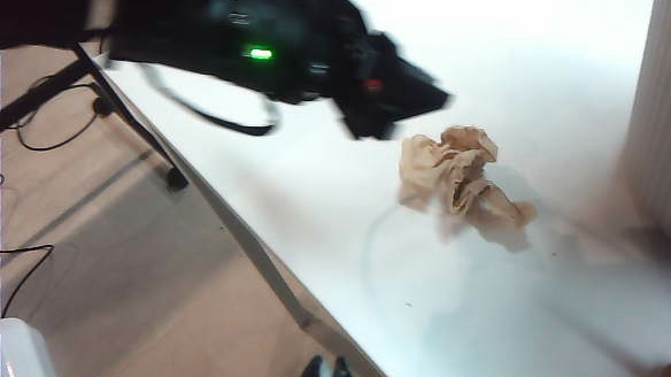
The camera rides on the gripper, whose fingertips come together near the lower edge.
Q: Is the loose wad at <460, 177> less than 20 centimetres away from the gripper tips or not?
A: no
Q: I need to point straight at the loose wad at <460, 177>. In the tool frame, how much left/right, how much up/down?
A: right 7.0 centimetres / down 14.2 centimetres
